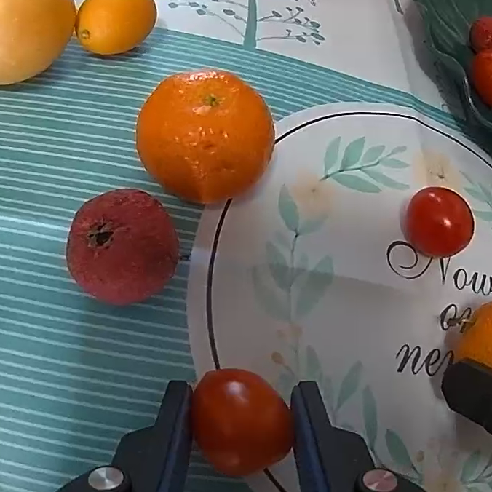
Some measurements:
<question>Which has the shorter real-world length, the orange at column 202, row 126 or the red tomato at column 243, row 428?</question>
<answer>The red tomato</answer>
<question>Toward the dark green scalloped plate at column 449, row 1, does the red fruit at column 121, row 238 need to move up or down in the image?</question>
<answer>Up</answer>
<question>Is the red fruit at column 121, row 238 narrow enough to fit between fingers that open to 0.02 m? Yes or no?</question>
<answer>No</answer>
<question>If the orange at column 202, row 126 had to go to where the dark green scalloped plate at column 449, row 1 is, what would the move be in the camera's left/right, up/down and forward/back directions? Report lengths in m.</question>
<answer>0.159 m to the right, 0.149 m up and 0.113 m forward</answer>
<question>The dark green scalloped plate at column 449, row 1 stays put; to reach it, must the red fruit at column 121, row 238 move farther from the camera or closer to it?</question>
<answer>Farther</answer>
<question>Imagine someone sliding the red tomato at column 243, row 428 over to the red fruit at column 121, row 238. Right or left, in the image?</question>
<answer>Left</answer>
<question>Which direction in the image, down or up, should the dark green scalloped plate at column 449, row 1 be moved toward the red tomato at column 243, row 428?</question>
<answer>Down</answer>
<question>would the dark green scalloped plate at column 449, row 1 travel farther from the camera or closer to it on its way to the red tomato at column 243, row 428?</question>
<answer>Closer</answer>
